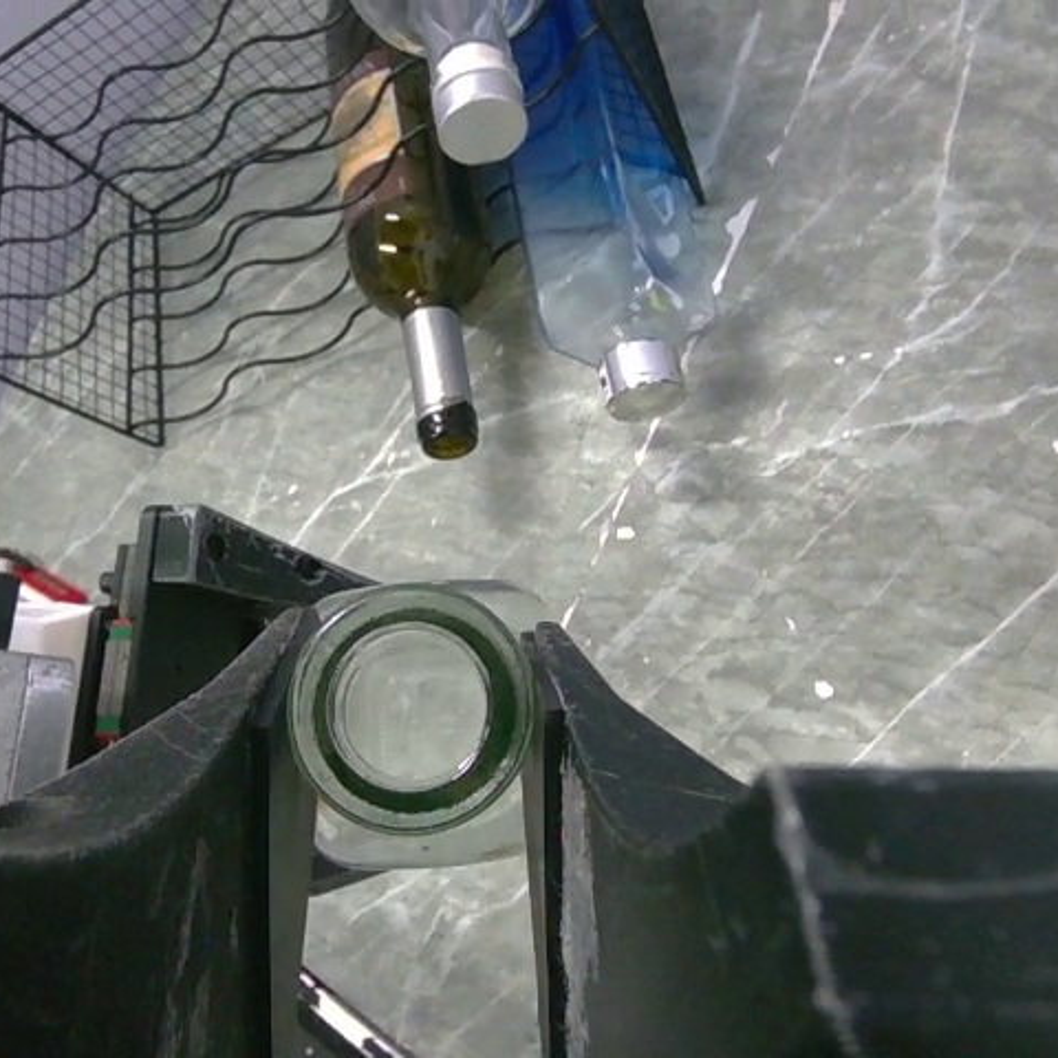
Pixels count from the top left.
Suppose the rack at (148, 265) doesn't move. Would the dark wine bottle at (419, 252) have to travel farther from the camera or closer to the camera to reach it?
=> farther
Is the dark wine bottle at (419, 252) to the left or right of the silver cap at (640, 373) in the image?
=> left
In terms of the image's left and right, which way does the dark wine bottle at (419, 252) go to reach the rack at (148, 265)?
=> left
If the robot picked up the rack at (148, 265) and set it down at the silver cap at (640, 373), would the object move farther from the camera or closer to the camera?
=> closer
